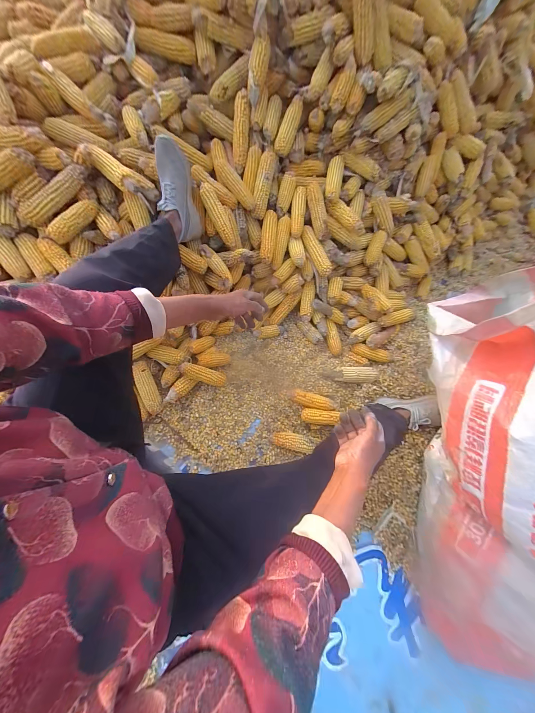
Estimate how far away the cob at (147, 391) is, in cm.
68.2
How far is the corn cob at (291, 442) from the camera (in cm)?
69.2
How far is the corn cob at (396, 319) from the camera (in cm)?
82.7
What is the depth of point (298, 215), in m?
0.705
